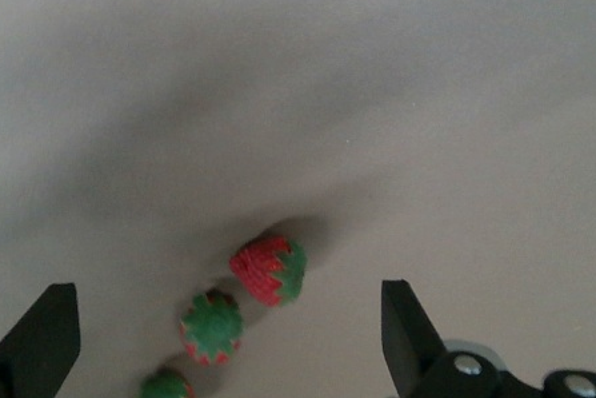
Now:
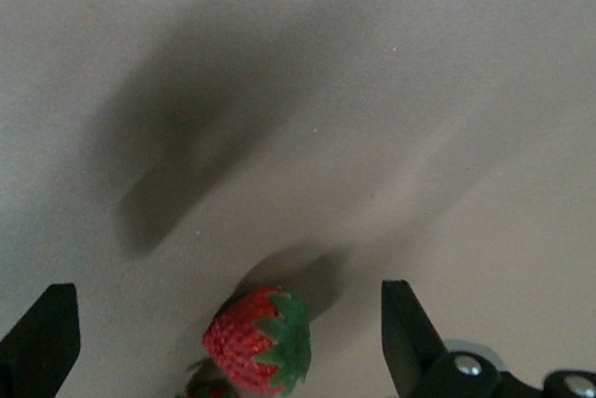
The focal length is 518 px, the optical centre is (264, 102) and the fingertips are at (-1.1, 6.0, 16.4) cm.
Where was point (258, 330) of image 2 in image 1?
[276, 258]
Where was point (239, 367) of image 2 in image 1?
[257, 278]
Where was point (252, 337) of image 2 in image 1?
[271, 260]
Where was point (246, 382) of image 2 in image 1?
[258, 290]
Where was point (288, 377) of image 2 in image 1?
[286, 293]
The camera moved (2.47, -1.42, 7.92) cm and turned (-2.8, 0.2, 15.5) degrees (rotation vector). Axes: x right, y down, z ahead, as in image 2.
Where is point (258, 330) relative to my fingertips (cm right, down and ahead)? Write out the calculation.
Same point in image 1: (276, 258)
Lens distortion: small
With the camera's turn undone = (276, 258) rotated by (2.8, -0.2, -15.5) degrees = (311, 223)
Disparity in y = 223 - 330 = -107 px
Pixels from centre = 223 - 102 = 121 px
Depth = (focal length * move down - pixels from centre * move ahead) / disparity = (518 * (-1.42) - 121 * 7.92) / (-107) = (-735.56 - 958.32) / (-107) = -1693.88 / (-107) = 15.8 cm
Right of the camera = (x - centre x) * depth / focal length = (258 - 264) * 15.8 / 518 = -0.2 cm
Down from the camera = (y - centre y) * depth / focal length = (330 - 102) * 15.8 / 518 = 7.0 cm
Offset = (right, down, depth) - fingertips = (-0.2, 7.0, 15.8) - (-1.1, 6.0, 16.4) = (0.9, 1.0, -0.6) cm
If I closed now, would that point be between the fingertips? yes
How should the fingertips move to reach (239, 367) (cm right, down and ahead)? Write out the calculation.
Same point in image 1: (257, 278)
Lens distortion: small
With the camera's turn undone = (257, 278) rotated by (2.8, -0.2, -15.5) degrees = (299, 246)
Disparity in y = 246 - 367 = -121 px
Pixels from centre = 246 - 102 = 144 px
Depth = (focal length * move down - pixels from centre * move ahead) / disparity = (518 * (-1.42) - 144 * 7.92) / (-121) = (-735.56 - 1140.48) / (-121) = -1876.04 / (-121) = 15.5 cm
Right of the camera = (x - centre x) * depth / focal length = (239 - 264) * 15.5 / 518 = -0.7 cm
Down from the camera = (y - centre y) * depth / focal length = (367 - 102) * 15.5 / 518 = 7.9 cm
Offset = (right, down, depth) - fingertips = (-0.7, 7.9, 15.5) - (-1.1, 6.0, 16.4) = (0.4, 1.9, -0.9) cm
If I closed now, would that point be between the fingertips? no
